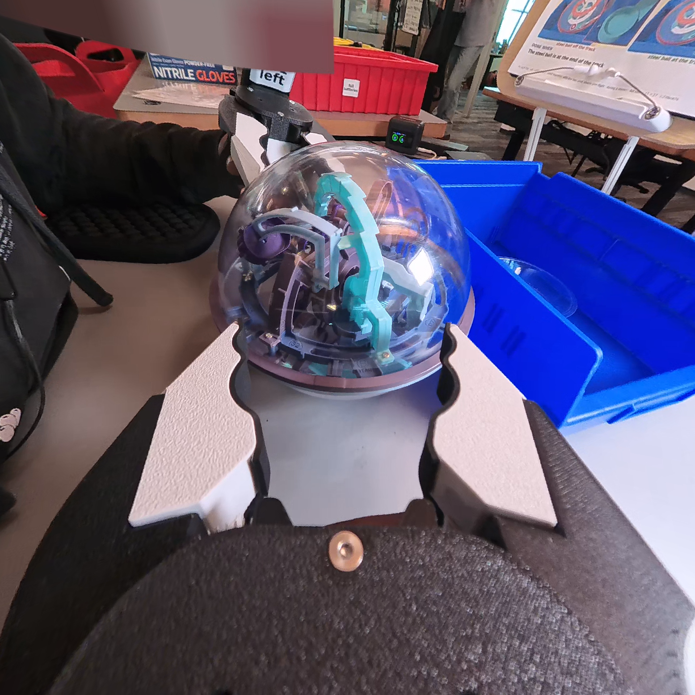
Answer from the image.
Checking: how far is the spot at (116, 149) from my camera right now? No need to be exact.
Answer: The spot at (116, 149) has a depth from the camera of 33 cm.
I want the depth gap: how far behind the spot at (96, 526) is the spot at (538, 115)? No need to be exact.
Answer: From the camera, the spot at (538, 115) is more distant than the spot at (96, 526) by 39 cm.
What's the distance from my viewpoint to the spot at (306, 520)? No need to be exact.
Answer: Relative to the camera, the spot at (306, 520) sits at a depth of 17 cm.
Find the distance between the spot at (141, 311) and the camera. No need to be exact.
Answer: The photo places the spot at (141, 311) at a depth of 27 cm.
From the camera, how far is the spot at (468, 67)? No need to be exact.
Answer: The depth at the spot at (468, 67) is 309 cm.
